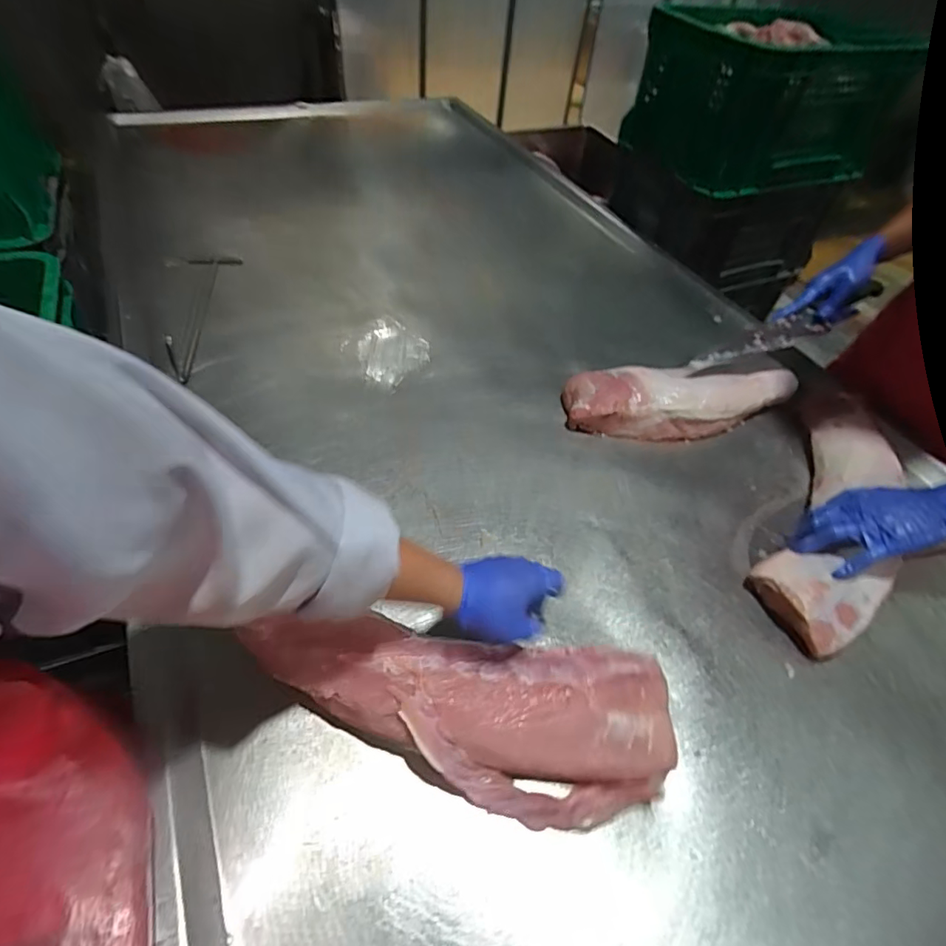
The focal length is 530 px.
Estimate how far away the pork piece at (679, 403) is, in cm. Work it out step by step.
Edges: (560, 394), (788, 399)
Actual size ≈ 37.8 cm
Apparent size = √((788 − 560)² + (399 − 394)²) = 228 px
Distance = focal length × actual size / apparent size = 530 × 37.8 / 228 = 87.9 cm
